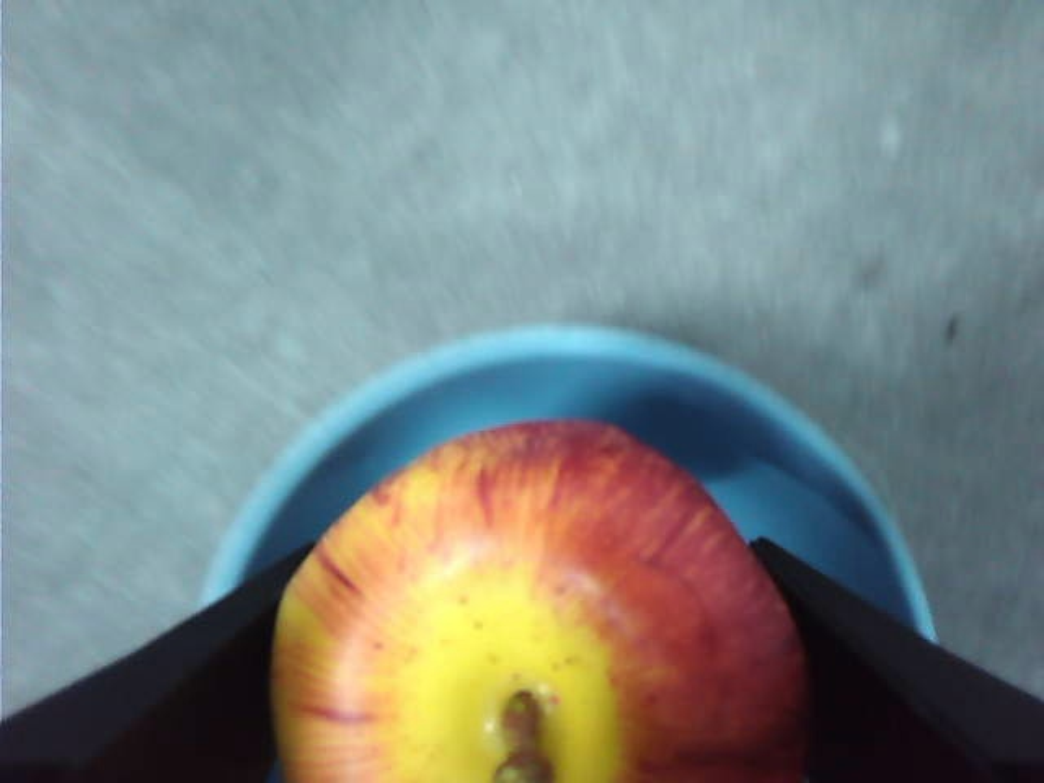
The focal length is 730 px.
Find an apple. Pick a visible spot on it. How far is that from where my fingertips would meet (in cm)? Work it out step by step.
Where the fingertips would meet: pixel (540, 565), depth ~ 12.3 cm
Apple: pixel (539, 607), depth ~ 7.8 cm
Ahead = object depth - fingertip depth = 7.8 - 12.3 = -4.5 cm
Right of the fingertips ~ -0.1 cm
Down from the fingertips ~ -0.6 cm
Total distance = sqrt(ahead**2 + right**2 + down**2) = sqrt((-4.5)**2 + (-0.1)**2 + (-0.6)**2) = 4.5 cm
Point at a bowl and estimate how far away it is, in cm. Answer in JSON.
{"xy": [788, 488], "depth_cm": 14.2}
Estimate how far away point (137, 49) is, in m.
0.209
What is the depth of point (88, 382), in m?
0.190
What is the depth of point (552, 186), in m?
0.197
